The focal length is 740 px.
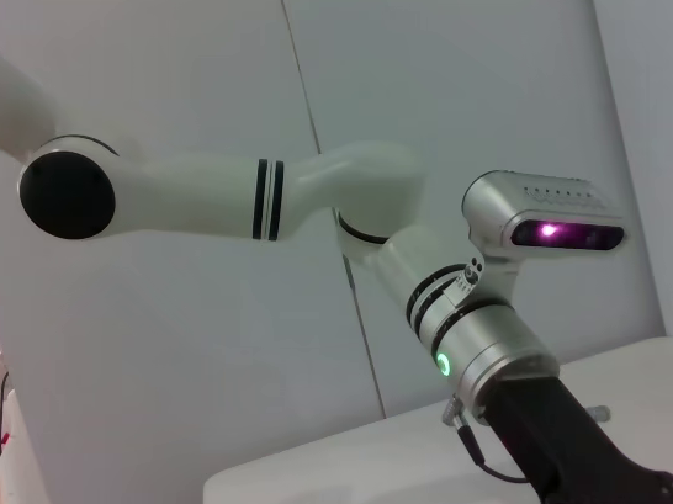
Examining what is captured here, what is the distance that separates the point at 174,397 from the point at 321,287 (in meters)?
0.210

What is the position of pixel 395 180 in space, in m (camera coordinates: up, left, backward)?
(0.054, -0.044, -0.561)

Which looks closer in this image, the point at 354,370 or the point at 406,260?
the point at 406,260

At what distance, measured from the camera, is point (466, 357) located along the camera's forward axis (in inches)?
19.22

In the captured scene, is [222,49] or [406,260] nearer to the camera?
[406,260]

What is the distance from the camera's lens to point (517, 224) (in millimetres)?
465

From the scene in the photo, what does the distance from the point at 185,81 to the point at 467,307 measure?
0.490 metres

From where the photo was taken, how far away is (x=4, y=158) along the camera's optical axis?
2.716 feet

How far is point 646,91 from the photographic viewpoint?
0.891 m

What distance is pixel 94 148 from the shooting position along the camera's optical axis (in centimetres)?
51.2

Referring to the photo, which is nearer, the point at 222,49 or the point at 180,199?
the point at 180,199

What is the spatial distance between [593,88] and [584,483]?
2.228 ft

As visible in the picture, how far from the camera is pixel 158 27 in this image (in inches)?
33.28

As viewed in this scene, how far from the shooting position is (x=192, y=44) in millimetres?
854

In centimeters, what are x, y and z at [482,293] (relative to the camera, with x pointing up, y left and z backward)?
(-2.9, -10.1, -51.1)

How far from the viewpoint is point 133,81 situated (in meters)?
0.845

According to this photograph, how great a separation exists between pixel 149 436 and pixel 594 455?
1.931 feet

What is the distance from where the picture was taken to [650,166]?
924 millimetres

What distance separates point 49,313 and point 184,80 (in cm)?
29.9

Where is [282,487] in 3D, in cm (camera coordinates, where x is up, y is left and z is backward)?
(-24.3, 5.5, -78.2)

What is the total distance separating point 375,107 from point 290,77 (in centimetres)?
10.9
